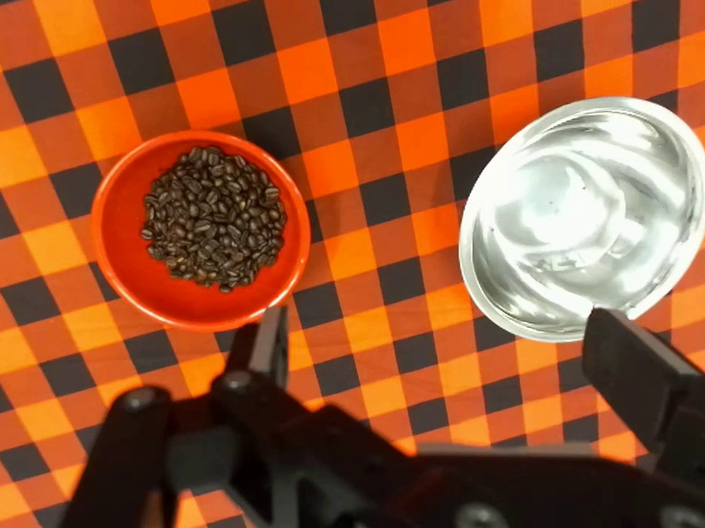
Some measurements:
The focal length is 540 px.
depth from camera for the silver bowl @ [586, 220]
Use millimetres.
About 494 millimetres

Please report how much more distance separates the camera from the surface at [33, 453] than from the orange bowl @ [123, 236]. Use millimetres.
About 102 millimetres

Give me the depth of the surface at [615, 324]. Use millimetres.
About 149 millimetres

